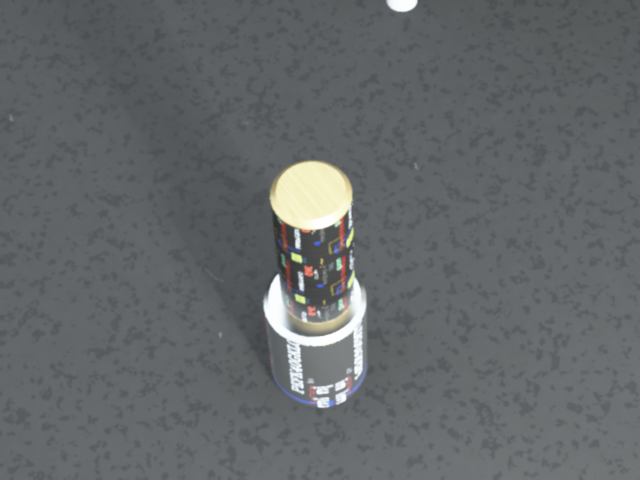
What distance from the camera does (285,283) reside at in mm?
1037

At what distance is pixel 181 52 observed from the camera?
4.410ft

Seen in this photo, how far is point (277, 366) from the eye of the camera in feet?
3.70

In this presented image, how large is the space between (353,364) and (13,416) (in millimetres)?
269

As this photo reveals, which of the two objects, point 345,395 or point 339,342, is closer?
point 339,342

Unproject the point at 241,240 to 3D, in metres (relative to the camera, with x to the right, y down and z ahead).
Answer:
(-0.065, 0.000, 1.238)

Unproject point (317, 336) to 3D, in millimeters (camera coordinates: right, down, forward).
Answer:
(-2, 68, 1064)

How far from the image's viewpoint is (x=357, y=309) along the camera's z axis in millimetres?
1074

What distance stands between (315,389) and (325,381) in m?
0.01

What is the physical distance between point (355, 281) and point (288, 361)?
77 mm

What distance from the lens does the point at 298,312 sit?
1.06m

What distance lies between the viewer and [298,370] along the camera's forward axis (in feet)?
3.62

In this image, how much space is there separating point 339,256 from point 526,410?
0.24 metres

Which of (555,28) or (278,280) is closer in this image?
(278,280)

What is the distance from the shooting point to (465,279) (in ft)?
3.98

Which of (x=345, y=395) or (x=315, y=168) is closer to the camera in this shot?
(x=315, y=168)

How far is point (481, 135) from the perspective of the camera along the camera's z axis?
128.6cm
